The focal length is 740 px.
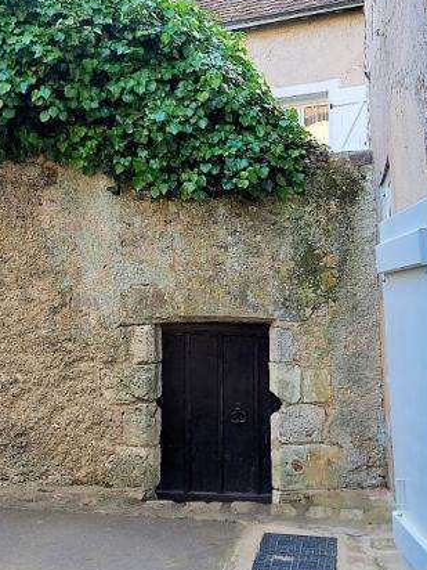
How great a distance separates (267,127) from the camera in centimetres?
566

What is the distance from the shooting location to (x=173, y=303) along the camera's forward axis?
227 inches

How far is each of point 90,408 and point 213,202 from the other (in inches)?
72.1

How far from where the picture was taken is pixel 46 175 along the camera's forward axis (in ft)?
19.3

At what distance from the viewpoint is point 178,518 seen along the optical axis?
17.8 feet

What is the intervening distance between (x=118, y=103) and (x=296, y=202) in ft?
5.19

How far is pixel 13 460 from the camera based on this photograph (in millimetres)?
5891

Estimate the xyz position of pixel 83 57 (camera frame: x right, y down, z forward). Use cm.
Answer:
(-100, -175, 561)

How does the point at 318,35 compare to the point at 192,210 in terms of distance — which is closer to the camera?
the point at 192,210

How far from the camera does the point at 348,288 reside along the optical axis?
223 inches

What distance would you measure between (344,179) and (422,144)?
2823 millimetres

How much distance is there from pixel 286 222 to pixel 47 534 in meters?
2.72

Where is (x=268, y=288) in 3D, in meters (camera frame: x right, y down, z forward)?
(0.42, 0.02, 5.68)

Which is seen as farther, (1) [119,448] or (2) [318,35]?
(2) [318,35]

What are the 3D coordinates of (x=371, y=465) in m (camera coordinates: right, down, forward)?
(1.16, 1.31, 5.61)

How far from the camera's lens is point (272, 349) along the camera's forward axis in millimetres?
5729

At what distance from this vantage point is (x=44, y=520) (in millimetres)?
5313

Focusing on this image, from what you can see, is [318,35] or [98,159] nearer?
[98,159]

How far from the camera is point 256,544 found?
480 cm

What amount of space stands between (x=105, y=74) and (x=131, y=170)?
78 centimetres

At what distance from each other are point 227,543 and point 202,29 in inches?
150
